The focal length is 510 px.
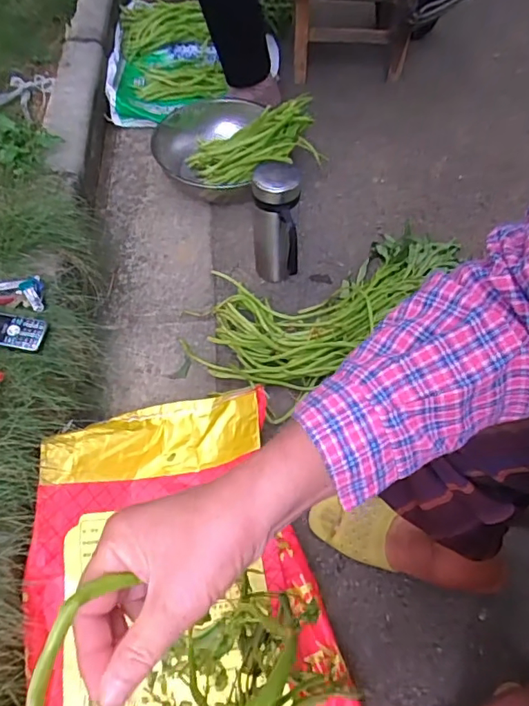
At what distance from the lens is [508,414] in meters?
0.33

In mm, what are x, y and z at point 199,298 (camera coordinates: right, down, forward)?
(-129, -108, 999)

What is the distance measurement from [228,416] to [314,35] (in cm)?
107.9

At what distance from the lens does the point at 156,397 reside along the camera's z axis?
0.89 metres

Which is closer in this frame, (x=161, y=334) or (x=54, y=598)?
(x=54, y=598)

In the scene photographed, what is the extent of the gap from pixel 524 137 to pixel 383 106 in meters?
0.36

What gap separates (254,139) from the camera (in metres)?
1.12

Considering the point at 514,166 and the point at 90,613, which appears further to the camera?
the point at 514,166

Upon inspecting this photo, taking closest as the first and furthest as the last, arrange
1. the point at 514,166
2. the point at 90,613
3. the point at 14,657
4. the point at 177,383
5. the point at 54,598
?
the point at 90,613
the point at 14,657
the point at 54,598
the point at 177,383
the point at 514,166

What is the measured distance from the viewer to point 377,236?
3.582 feet

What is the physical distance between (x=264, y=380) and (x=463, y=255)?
0.50 m

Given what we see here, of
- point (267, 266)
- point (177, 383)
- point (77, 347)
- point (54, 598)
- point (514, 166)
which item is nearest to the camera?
point (54, 598)

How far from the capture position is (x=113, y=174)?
1220 millimetres

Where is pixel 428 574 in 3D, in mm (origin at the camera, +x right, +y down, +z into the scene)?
(216, 292, 667)

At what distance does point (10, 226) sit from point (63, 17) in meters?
0.99

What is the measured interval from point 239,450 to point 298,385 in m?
0.19

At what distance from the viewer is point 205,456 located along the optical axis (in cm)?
78.3

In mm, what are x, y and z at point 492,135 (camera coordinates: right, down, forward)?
(576, -550, 1276)

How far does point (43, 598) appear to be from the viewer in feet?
2.19

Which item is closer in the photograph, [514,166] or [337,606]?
[337,606]

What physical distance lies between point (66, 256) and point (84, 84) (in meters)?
0.56

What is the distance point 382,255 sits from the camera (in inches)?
40.89

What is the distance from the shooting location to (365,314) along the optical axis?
3.002ft
